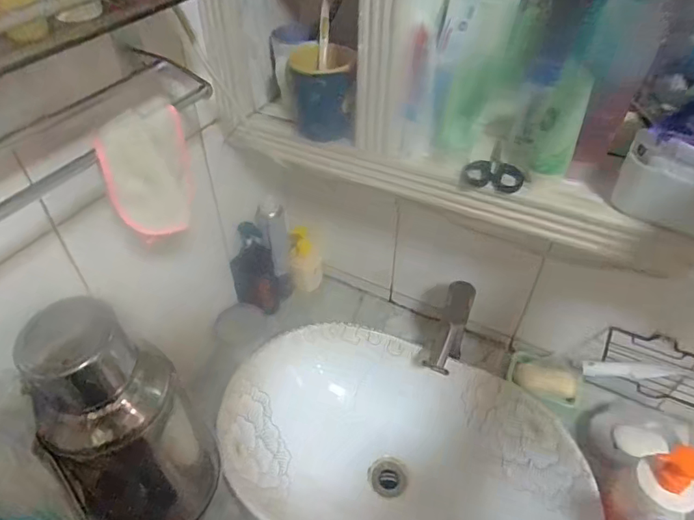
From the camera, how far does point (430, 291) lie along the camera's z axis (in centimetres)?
94.5

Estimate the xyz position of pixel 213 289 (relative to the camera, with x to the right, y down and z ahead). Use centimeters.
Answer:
(-24.5, 5.4, 84.7)

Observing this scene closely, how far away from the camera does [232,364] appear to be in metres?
0.830

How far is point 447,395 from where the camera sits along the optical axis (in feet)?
2.808

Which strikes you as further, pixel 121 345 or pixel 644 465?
pixel 644 465

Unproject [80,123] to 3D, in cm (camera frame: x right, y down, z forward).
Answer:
(-28.9, -14.9, 49.7)

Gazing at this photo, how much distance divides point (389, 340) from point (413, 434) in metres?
0.171

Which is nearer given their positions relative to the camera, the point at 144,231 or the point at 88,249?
the point at 144,231

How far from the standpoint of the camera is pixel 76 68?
0.463 meters

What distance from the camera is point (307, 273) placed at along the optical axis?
102.1 cm

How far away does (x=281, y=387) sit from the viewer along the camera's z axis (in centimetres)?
86.1

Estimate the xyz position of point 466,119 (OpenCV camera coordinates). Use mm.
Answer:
(144, -170, 580)

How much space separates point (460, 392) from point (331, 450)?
0.824ft

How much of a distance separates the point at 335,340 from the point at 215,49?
541mm

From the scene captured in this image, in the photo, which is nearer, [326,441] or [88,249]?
[88,249]

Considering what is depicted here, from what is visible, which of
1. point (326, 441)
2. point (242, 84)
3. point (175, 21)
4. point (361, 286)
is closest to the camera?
point (175, 21)

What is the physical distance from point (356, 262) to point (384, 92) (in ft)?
1.578

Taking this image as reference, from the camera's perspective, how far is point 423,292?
952 millimetres

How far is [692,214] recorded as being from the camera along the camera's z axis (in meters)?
0.477

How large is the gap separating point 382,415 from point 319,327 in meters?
0.198

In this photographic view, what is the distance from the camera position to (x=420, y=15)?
53.1 centimetres

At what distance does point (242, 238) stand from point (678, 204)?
0.648 metres

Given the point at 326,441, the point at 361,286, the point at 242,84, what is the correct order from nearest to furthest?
the point at 242,84
the point at 326,441
the point at 361,286
